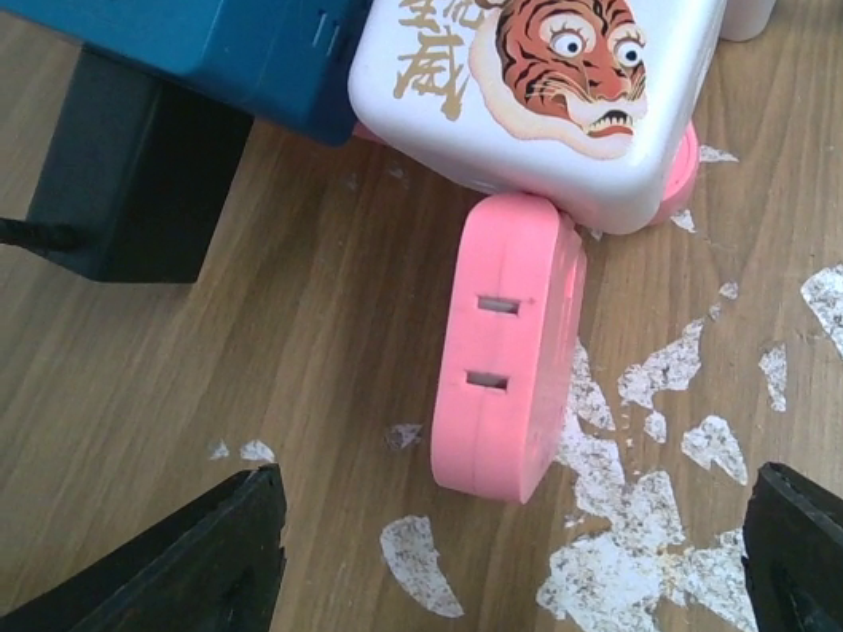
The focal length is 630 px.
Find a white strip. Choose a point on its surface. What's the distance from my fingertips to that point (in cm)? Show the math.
Where the fingertips would meet: at (512, 507), depth ≈ 9.5 cm
White strip: at (408, 546), depth ≈ 15.4 cm
Forward = object depth − fingertip depth = 15.4 − 9.5 = 5.9 cm
Right of the fingertips ≈ -2.5 cm
Down from the fingertips ≈ 3.1 cm
Straight-line distance = √(forward² + right² + down²) = √(5.9² + (-2.5)² + 3.1²) = 7.1 cm
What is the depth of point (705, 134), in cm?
19.5
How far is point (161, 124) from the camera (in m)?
0.14
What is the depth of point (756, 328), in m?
0.17
